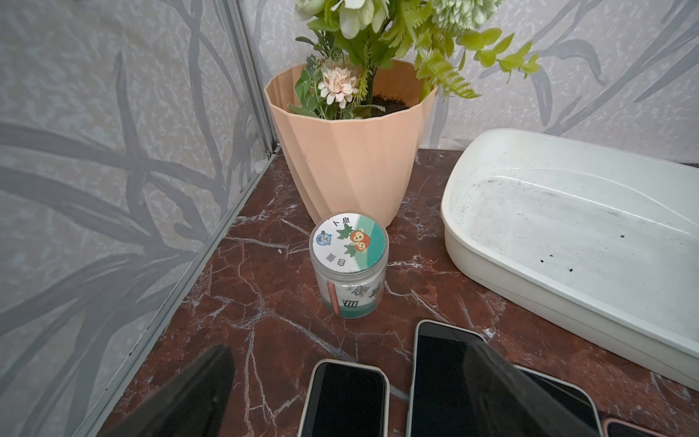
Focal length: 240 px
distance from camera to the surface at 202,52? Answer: Approx. 40 centimetres.
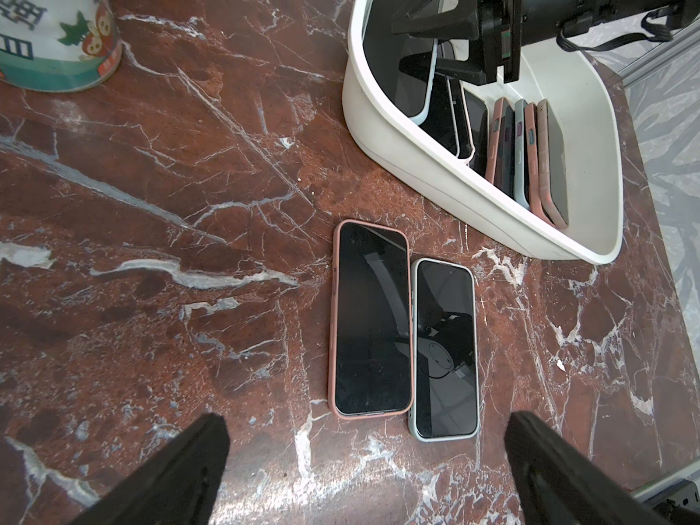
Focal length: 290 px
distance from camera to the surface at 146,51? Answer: Approx. 23 centimetres.
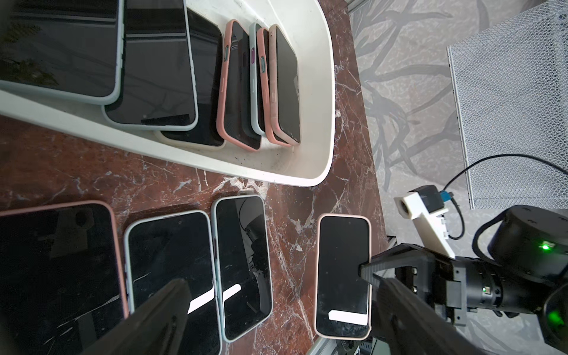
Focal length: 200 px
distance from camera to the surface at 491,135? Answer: Approx. 48 centimetres.
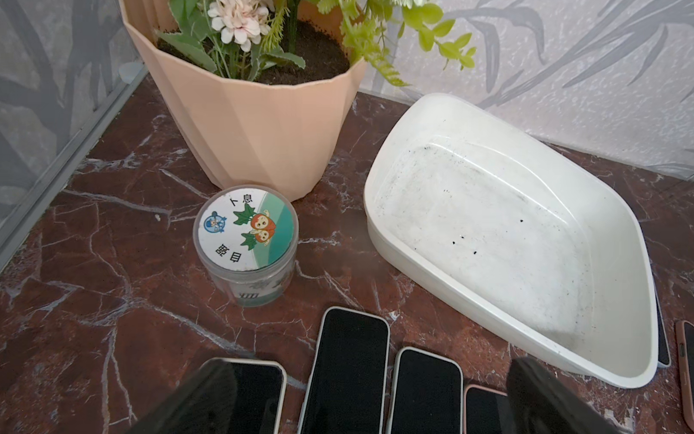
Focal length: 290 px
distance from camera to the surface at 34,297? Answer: Approx. 28 centimetres.
